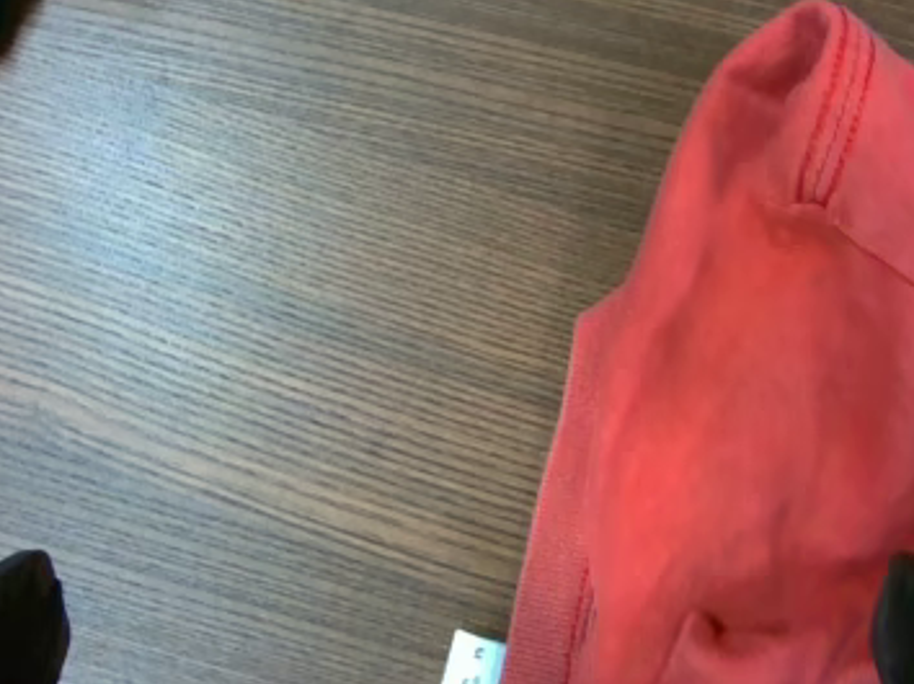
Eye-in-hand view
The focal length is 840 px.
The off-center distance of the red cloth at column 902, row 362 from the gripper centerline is 100 mm to the right.
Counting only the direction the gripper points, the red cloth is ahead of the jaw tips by 98 mm.
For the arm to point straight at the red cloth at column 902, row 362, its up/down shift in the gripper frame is 27 mm down.
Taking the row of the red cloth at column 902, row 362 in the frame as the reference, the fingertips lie below it.
